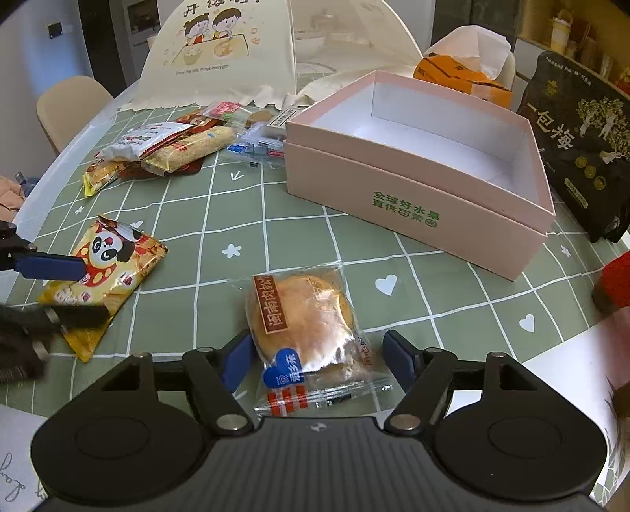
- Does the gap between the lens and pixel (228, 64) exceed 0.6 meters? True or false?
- False
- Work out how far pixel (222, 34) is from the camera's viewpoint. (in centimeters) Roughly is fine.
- Somewhere near 36 centimeters.
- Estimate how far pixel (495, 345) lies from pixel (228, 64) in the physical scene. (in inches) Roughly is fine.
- Approximately 20 inches.
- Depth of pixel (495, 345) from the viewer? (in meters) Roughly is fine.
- Somewhere near 0.16 meters.
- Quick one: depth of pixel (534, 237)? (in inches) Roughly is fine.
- 6 inches, roughly.
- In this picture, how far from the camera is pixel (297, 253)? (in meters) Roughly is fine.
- About 0.20 meters.
